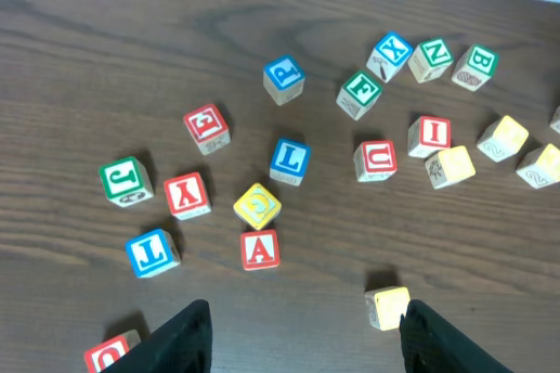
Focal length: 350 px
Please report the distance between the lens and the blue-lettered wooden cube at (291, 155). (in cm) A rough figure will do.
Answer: Roughly 31 cm.
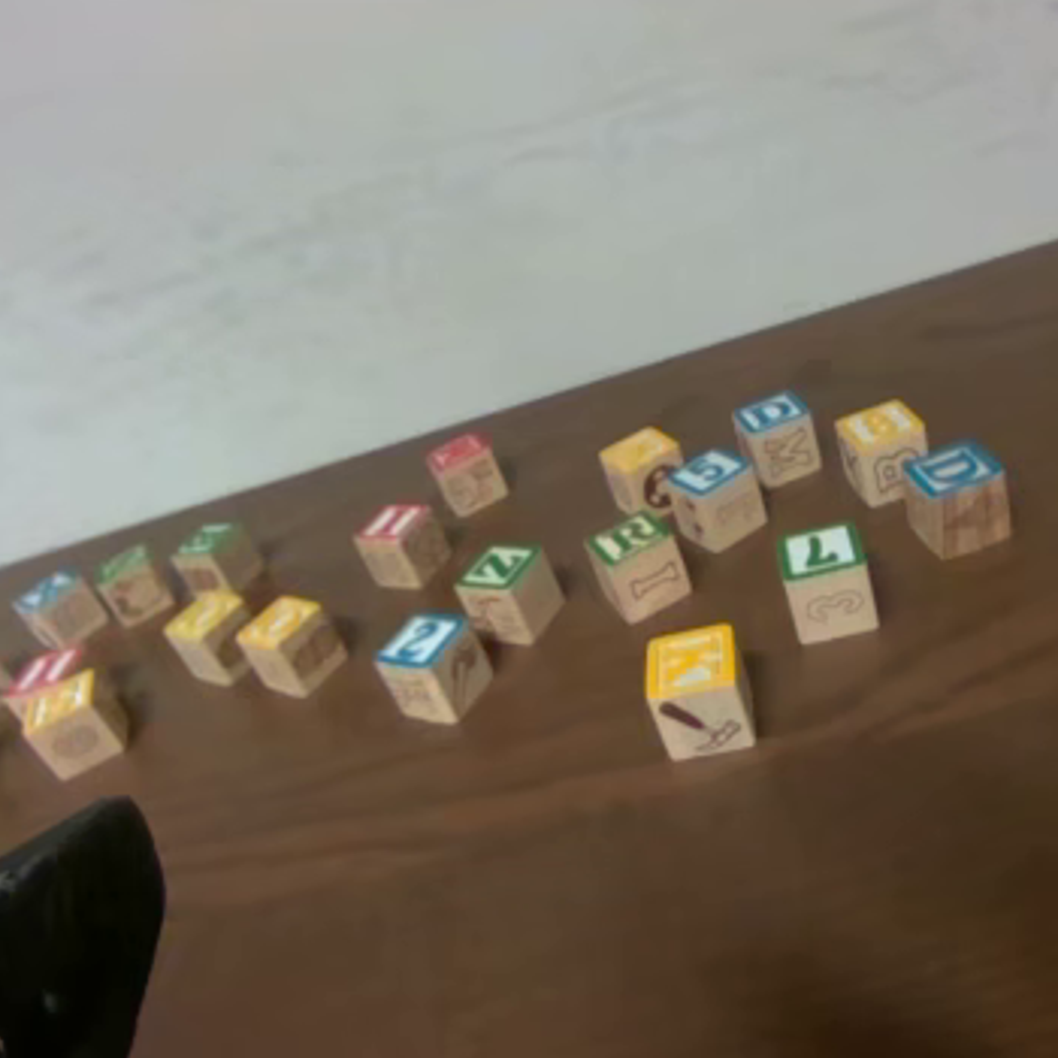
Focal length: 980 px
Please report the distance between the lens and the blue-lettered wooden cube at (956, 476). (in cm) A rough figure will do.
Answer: Roughly 37 cm.
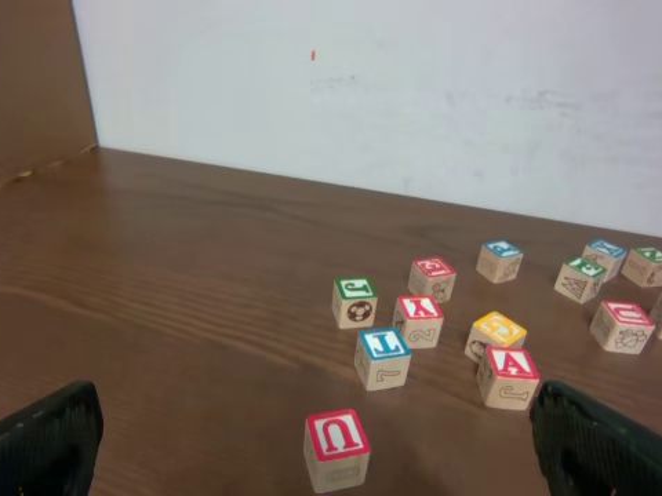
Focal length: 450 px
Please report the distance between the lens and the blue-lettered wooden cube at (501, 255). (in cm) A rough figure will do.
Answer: Roughly 43 cm.
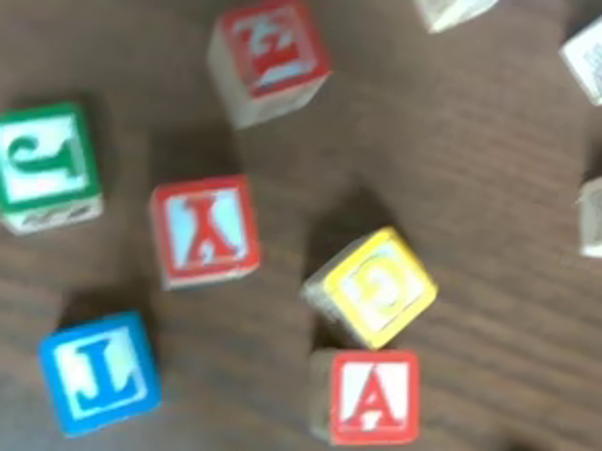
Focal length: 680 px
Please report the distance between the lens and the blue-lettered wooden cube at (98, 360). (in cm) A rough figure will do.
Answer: Roughly 20 cm.
